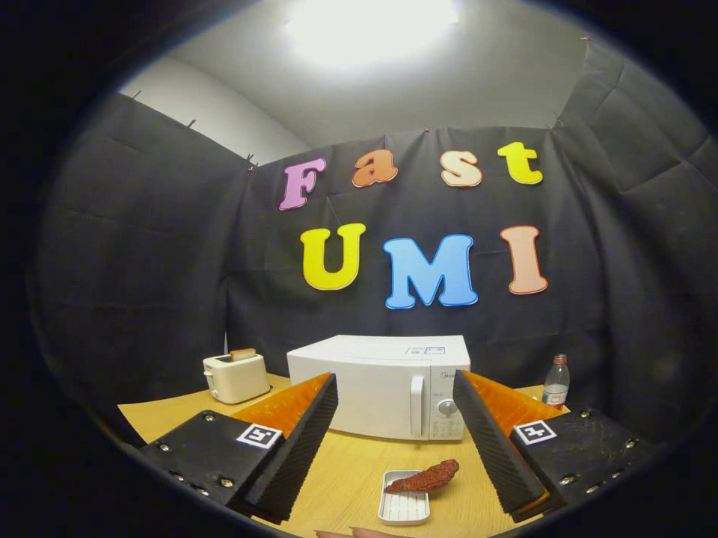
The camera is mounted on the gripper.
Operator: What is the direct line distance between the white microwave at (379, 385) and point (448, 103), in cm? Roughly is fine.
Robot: It's about 247 centimetres.
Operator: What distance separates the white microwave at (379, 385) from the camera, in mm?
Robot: The depth is 426 millimetres.
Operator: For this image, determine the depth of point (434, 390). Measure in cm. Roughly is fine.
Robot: 38 centimetres from the camera.
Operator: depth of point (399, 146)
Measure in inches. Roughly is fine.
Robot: Somewhere near 43 inches.
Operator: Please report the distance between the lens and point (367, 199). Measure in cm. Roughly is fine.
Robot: I'd say 104 centimetres.
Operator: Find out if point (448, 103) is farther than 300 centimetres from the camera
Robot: No.
